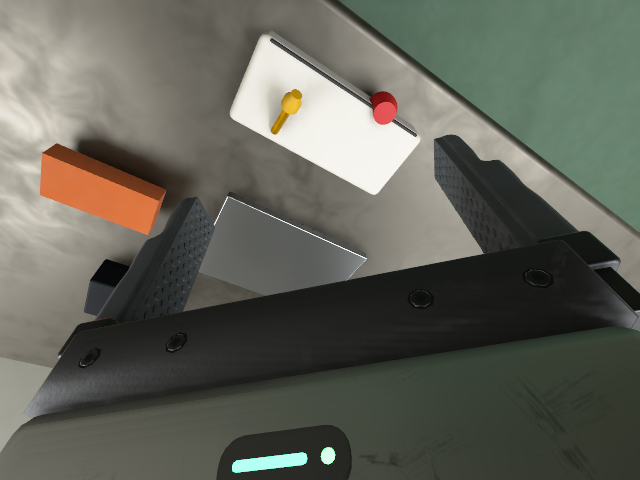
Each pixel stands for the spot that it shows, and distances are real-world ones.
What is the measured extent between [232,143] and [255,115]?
0.082 meters

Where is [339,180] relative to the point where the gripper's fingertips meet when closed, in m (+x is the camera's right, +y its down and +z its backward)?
(0.032, -0.064, -0.326)

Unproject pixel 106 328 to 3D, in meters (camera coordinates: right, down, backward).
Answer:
(-0.051, 0.021, -0.075)

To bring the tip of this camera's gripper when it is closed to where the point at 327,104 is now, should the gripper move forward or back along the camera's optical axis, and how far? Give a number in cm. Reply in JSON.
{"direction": "forward", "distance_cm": 21.2}

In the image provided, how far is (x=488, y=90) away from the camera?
1.203 metres

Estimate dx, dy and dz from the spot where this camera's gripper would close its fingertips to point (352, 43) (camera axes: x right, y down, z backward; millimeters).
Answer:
(40, -201, -213)

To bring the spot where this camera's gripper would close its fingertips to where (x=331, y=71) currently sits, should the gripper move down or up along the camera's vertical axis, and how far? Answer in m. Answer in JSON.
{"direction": "up", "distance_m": 0.172}

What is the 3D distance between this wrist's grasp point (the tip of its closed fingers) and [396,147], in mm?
281

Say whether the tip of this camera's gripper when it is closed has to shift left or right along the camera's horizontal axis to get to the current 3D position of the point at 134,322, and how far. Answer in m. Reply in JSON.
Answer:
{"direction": "left", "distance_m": 0.041}

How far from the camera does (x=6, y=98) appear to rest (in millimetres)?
391

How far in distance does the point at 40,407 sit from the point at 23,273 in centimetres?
71.7

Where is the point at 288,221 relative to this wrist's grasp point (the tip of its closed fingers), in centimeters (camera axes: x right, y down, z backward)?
(-4.8, -0.5, -35.9)

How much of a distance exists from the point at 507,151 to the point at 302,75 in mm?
313

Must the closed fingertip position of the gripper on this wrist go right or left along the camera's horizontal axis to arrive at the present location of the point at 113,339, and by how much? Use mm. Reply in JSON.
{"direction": "left", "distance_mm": 44}

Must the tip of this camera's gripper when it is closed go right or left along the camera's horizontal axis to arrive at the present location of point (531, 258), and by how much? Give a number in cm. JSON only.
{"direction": "right", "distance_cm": 4.3}

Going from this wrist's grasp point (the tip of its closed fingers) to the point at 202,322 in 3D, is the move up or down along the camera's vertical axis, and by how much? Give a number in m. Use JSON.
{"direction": "down", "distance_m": 0.043}

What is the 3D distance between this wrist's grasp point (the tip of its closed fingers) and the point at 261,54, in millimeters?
252

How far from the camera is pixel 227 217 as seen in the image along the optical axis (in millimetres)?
496

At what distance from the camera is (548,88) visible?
1.204m

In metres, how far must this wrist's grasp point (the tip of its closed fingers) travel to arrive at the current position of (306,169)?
0.323
